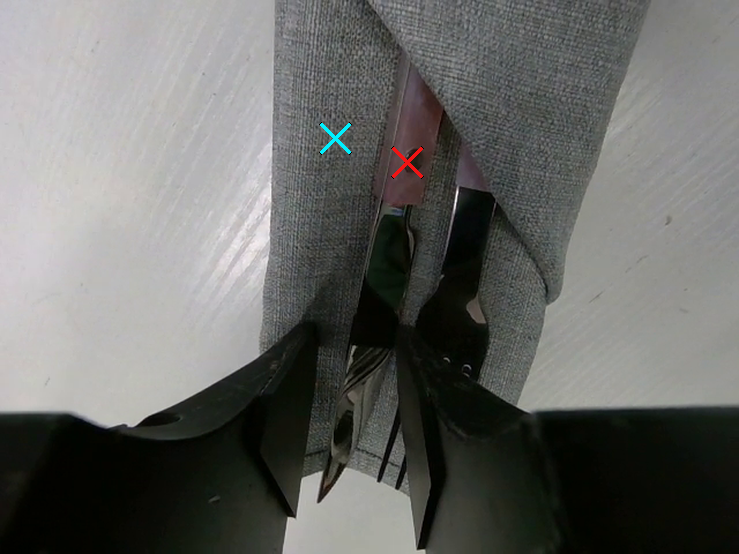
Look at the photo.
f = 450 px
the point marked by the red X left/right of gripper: right
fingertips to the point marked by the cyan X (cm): 6.2
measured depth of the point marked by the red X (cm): 12.2
